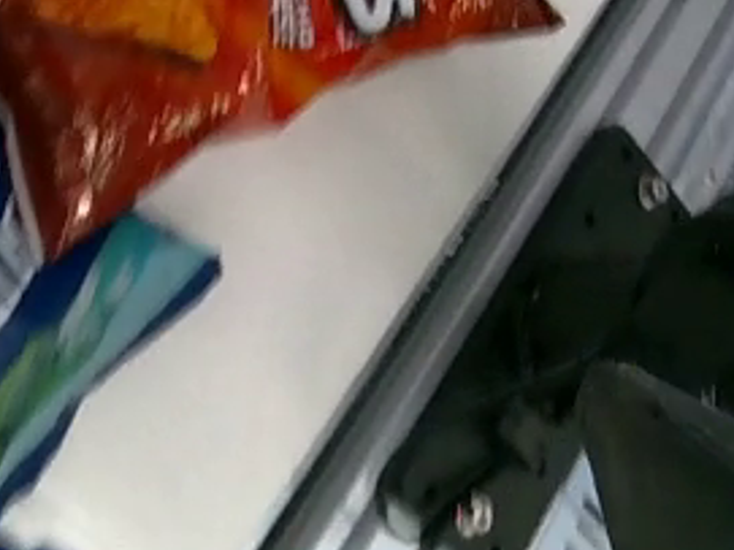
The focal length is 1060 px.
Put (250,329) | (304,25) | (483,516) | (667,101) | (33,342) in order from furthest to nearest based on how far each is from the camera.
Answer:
(667,101), (483,516), (250,329), (304,25), (33,342)

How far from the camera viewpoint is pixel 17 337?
0.279m

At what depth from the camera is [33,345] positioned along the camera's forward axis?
28.3 cm

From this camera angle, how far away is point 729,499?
10.5cm

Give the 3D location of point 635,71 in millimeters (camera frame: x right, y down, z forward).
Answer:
(125, -95, 502)

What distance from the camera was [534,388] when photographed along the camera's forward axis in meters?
0.419

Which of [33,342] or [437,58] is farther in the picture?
[437,58]

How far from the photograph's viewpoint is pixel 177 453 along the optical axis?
13.75 inches

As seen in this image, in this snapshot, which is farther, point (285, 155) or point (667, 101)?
point (667, 101)

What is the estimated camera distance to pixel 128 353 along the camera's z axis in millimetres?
322

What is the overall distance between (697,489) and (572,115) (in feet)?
1.241

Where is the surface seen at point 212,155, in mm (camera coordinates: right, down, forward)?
(-54, -42, 365)

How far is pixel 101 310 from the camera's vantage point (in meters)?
0.299

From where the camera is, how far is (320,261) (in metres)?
0.389

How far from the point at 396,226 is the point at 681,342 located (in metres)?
0.118

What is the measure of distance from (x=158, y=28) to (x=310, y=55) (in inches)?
2.32

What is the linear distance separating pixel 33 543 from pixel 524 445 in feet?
0.635

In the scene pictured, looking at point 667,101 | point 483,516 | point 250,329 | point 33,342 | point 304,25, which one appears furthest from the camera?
point 667,101

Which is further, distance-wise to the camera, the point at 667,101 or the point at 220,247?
the point at 667,101

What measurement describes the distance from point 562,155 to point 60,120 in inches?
9.62

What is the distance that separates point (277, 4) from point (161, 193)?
7.4 cm

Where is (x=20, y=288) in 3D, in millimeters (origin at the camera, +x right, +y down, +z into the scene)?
(-95, 4, 284)

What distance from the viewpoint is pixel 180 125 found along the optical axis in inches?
12.29
